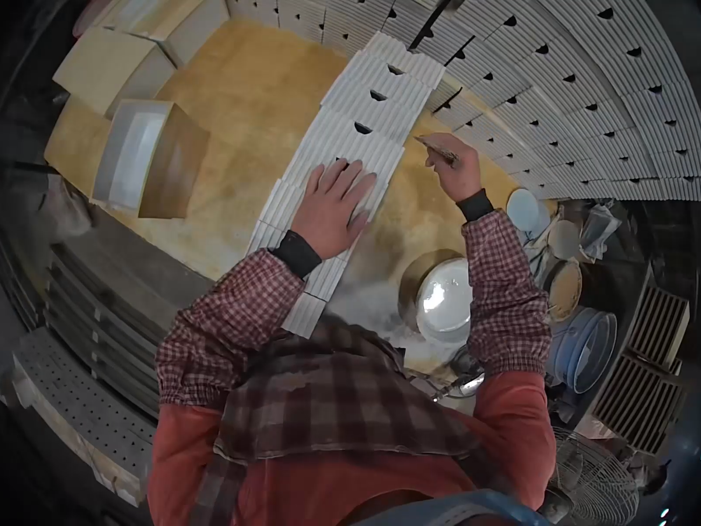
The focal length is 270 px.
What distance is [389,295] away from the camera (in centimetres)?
58.8

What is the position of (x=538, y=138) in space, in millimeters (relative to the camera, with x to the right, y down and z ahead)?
(374, -247, 400)

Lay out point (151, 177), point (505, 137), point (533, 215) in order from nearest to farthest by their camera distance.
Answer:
point (151, 177), point (505, 137), point (533, 215)

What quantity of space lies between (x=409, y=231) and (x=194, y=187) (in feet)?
1.606

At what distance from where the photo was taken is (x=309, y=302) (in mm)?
377

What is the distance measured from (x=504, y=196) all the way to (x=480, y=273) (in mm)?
481

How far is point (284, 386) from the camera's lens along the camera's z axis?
10.07 inches

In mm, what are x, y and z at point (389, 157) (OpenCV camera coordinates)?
(56, -152, 366)

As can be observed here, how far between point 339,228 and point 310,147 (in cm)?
12.7

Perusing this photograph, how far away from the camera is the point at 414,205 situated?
1.920 ft

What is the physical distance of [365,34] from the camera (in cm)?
39.5

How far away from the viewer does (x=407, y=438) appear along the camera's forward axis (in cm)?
19.6

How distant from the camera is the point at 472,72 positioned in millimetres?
360

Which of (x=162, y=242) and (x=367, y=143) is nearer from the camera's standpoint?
(x=367, y=143)

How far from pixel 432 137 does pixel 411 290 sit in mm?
357

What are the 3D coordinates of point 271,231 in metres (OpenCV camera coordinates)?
(-0.109, -0.042, 0.359)

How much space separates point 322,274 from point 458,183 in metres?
0.221

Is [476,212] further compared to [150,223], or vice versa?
[150,223]

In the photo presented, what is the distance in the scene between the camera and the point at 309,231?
332 millimetres

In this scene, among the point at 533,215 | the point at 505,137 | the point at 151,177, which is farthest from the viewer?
the point at 533,215

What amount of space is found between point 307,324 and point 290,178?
20.6 centimetres

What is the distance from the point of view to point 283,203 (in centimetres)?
35.7

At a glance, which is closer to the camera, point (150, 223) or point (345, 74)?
point (345, 74)
